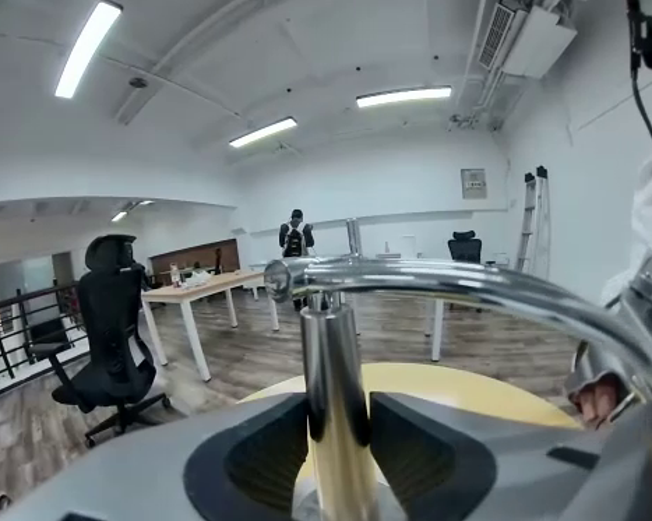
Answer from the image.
- Judging from the image, how far is the surface at (522, 246) from the surface at (201, 119)?
A. 11.2 feet
B. 18.6 feet
- B.
- So how far is the surface at (232, 180) from the surface at (501, 225)?
A. 9.1 feet
B. 19.2 feet
- B.
- Depth to the surface at (232, 180), please.
A. 8.3 feet
B. 15.9 feet
C. 30.3 feet
- B.
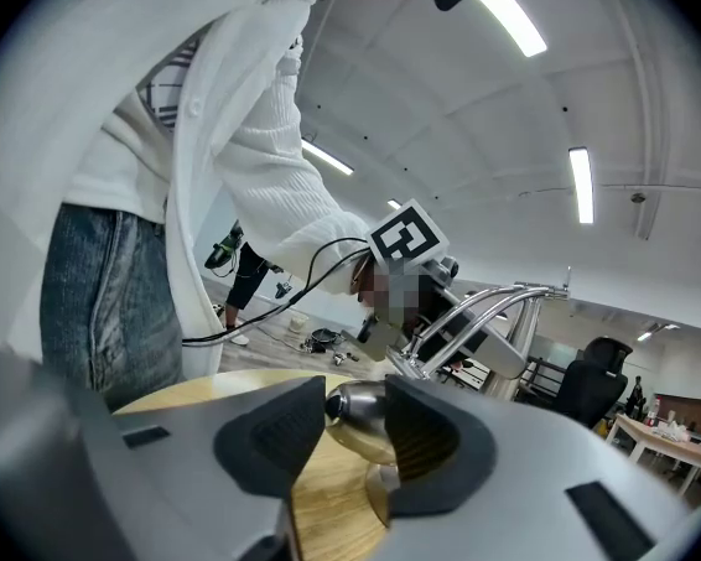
- Judging from the image, how far is the surface at (369, 217) from the surface at (281, 348)?
A. 43.4 feet
B. 7.1 feet
C. 23.8 feet
D. 13.0 feet
- D.
- So how far is the surface at (466, 265) from the surface at (263, 295)?
A. 29.9 feet
B. 16.1 feet
- B.
- Depth to the surface at (369, 217), please.
A. 61.4 feet
B. 31.4 feet
C. 16.0 feet
- C.
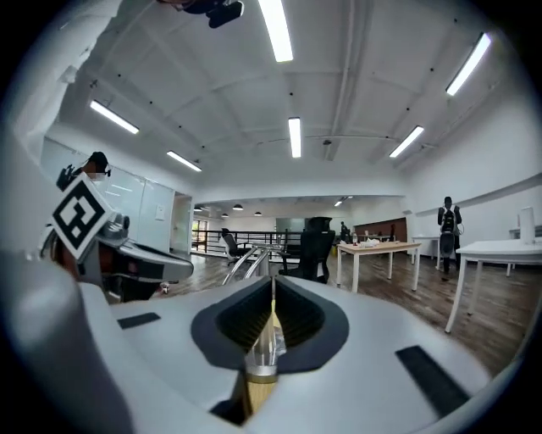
- Judging from the image, how far is the surface at (196, 248) from the surface at (177, 212)?
A. 3.8 feet
B. 5.9 feet
- B.
- So how far is the surface at (270, 94) from the surface at (340, 167)?
A. 58.4 feet
B. 18.3 feet
C. 10.3 feet
D. 32.7 feet
- C.
- Depth to the surface at (322, 278), please.
A. 4.4 feet
B. 7.0 feet
C. 2.8 feet
- A.
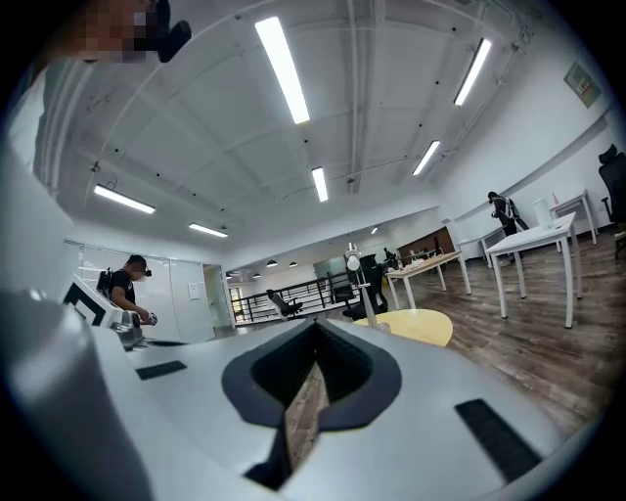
- Judging from the image, how far is the surface at (365, 180) from the surface at (336, 208)?
A. 7.7 feet
B. 13.8 feet
C. 4.3 feet
D. 24.7 feet
- C.
- So how far is the surface at (382, 199) from the surface at (280, 127)?
A. 27.0 feet
B. 12.4 feet
- B.
- Depth to the surface at (382, 199), please.
A. 3.9 feet
B. 7.7 feet
C. 15.0 feet
D. 29.5 feet
- C.
